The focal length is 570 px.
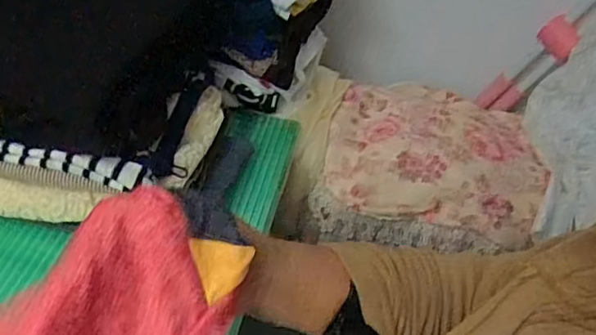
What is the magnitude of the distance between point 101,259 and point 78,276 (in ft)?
0.05

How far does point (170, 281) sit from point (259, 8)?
0.50 meters

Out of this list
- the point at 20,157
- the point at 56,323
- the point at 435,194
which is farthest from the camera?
the point at 435,194

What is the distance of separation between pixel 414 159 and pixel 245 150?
237 millimetres

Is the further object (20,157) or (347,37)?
(347,37)

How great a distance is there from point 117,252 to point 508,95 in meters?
0.86

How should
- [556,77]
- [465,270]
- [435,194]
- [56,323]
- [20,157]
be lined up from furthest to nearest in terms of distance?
1. [556,77]
2. [435,194]
3. [20,157]
4. [465,270]
5. [56,323]

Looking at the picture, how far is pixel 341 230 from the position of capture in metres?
0.80

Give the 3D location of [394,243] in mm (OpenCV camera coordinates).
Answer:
(140, 110, 822)

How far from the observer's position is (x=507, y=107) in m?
1.03

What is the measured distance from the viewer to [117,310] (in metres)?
0.33

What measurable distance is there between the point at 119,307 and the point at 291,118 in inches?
21.19

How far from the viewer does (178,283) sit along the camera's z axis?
0.33 m

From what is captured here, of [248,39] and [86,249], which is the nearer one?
[86,249]

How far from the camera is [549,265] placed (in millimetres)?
272

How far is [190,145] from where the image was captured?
65.8cm

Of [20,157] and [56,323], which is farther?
[20,157]

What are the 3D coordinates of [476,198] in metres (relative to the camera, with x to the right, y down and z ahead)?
(0.246, 0.043, 0.776)

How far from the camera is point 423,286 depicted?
0.40 meters

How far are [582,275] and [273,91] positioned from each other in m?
0.61

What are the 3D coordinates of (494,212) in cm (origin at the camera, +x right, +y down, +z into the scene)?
(26.9, 6.2, 77.5)

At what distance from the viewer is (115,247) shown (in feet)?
1.03

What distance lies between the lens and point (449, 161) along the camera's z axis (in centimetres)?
78.9
